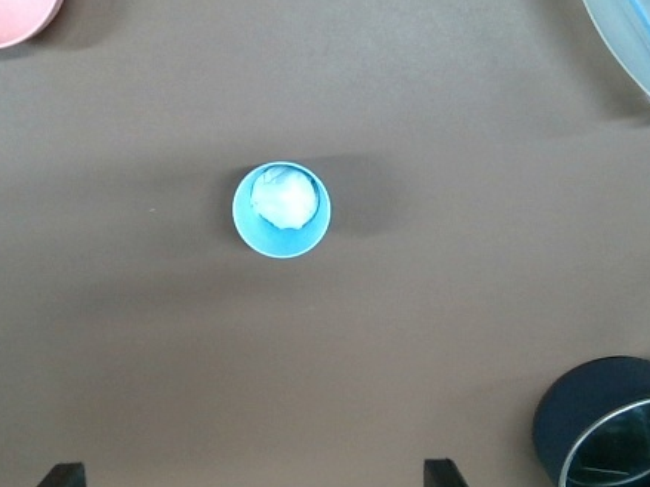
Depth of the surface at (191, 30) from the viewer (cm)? 48.6 centimetres.
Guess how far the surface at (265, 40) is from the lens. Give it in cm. 48.9 centimetres.
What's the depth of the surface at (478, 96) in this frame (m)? 0.503 metres.
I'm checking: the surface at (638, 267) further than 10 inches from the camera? Yep.
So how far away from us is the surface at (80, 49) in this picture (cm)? 48.8 centimetres.
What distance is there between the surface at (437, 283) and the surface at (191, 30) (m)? 0.317 metres.
